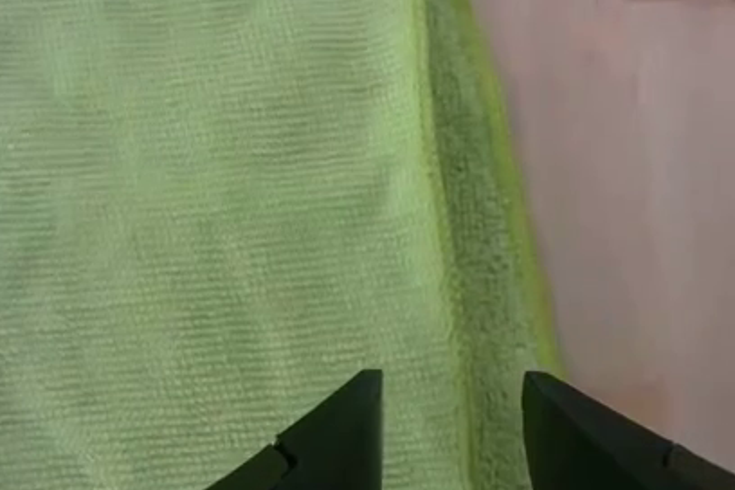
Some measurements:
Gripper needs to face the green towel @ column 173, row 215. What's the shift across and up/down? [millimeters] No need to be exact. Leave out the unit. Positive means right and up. -61, 27
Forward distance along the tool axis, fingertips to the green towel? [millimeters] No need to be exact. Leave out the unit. 31
